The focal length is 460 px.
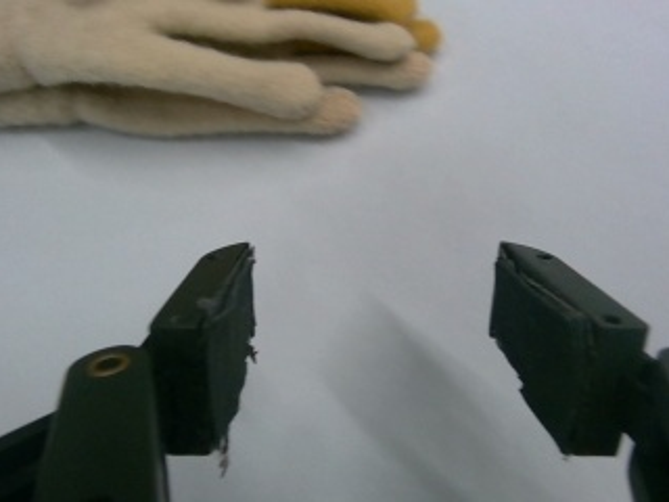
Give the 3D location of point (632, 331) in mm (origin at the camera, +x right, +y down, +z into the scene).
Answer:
(44, 12, 67)

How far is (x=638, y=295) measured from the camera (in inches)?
5.62

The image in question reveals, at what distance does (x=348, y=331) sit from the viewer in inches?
5.43

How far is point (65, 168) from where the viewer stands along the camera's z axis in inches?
6.99

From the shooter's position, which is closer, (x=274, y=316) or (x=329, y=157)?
(x=274, y=316)

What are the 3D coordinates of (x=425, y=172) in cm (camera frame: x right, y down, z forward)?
(3.5, -3.0, 17.2)

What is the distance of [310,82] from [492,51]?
0.106 metres

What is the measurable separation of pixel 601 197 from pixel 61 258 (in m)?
0.193

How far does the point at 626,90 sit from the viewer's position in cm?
20.3

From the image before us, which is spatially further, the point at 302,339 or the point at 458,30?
the point at 458,30

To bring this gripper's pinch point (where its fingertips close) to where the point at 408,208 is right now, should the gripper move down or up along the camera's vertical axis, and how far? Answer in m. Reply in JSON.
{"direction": "up", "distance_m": 0.022}

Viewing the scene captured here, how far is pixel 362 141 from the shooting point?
0.596ft

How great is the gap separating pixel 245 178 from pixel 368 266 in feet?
0.195

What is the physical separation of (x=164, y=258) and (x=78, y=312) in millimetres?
31

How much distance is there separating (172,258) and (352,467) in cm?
8.8

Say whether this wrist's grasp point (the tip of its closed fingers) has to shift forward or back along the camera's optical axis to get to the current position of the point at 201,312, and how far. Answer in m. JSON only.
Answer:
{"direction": "back", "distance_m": 0.041}

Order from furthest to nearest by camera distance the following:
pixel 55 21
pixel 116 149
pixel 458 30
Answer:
pixel 458 30
pixel 116 149
pixel 55 21

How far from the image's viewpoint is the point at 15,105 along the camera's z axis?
17.6cm

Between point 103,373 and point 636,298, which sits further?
point 636,298

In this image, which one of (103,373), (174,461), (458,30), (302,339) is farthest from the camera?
(458,30)

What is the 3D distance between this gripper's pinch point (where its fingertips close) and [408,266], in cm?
4.0

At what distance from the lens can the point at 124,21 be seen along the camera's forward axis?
0.159m

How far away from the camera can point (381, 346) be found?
13.5 cm

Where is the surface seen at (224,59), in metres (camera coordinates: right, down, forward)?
(-0.038, -0.067, 0.158)

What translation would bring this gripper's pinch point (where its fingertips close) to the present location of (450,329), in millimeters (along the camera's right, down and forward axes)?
(26, 17, 25)

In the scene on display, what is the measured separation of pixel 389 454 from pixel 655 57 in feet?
0.739

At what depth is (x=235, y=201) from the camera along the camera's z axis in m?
0.166
